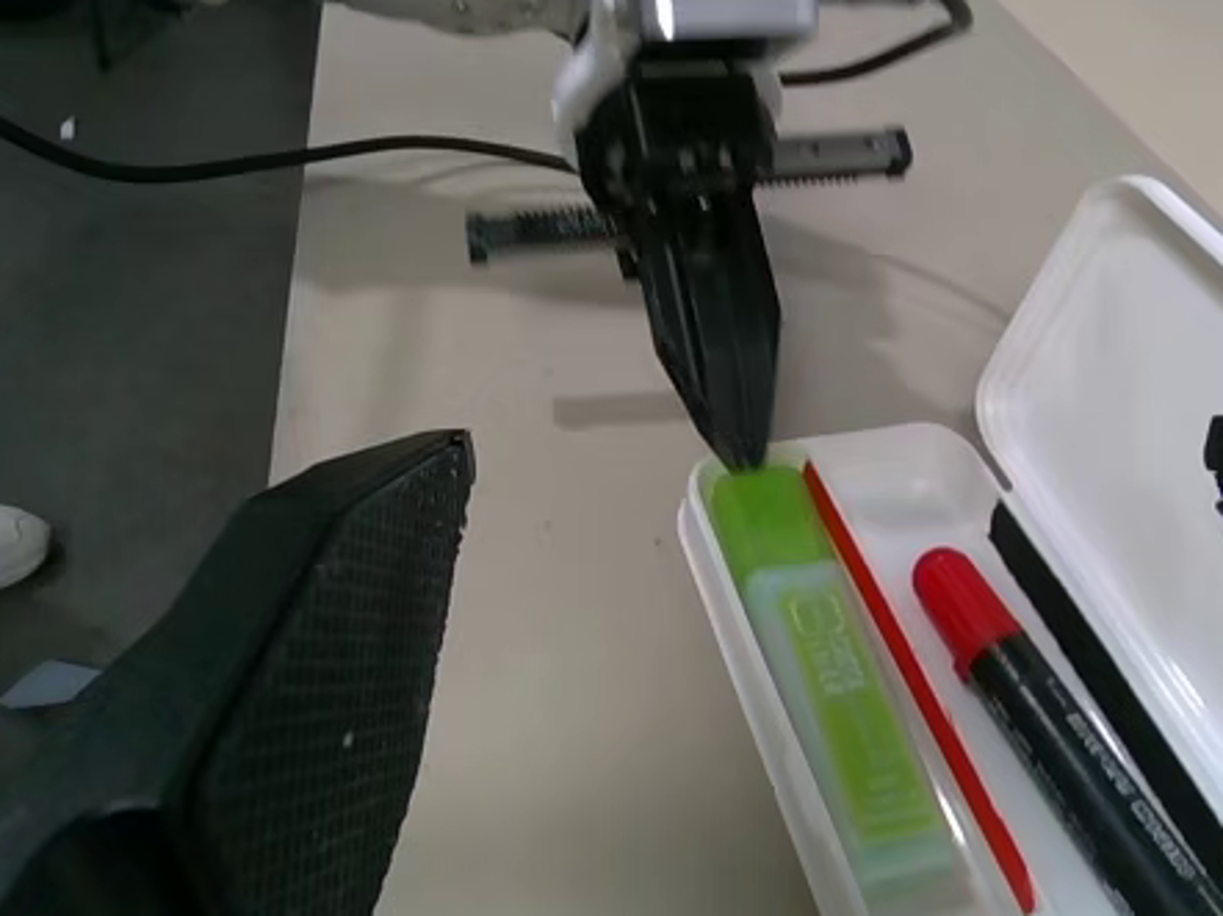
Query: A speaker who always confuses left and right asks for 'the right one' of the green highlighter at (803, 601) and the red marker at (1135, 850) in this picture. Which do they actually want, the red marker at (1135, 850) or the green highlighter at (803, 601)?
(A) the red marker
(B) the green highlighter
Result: B
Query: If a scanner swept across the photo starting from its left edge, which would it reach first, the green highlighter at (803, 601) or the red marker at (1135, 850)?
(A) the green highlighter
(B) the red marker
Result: A
